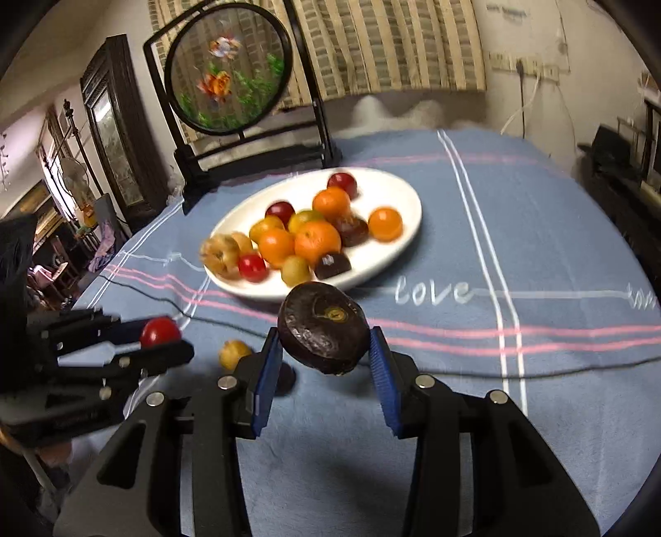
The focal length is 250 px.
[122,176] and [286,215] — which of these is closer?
[286,215]

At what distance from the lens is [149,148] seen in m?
1.16

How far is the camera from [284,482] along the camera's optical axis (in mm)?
115

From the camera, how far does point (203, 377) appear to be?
188 millimetres

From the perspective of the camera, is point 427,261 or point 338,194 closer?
point 427,261

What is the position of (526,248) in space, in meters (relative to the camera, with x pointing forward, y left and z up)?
(0.190, -0.193, 0.020)

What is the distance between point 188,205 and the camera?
1.653 ft

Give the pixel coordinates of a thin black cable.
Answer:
(537, 376)

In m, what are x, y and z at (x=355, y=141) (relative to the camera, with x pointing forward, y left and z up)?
(0.533, -0.066, 0.295)

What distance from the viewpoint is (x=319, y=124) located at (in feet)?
1.32

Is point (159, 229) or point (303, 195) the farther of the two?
point (159, 229)

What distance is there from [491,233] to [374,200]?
0.15 m

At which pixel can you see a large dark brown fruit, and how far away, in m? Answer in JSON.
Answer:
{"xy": [324, 332], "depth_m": 0.105}

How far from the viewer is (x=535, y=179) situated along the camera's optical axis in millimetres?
262

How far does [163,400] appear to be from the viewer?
6.2 centimetres

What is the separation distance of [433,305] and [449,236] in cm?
9.1

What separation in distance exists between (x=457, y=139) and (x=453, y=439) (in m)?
0.53

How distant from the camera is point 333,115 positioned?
949 mm

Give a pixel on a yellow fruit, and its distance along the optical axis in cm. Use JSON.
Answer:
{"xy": [233, 352], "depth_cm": 17.8}

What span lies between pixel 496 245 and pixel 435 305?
0.10 metres
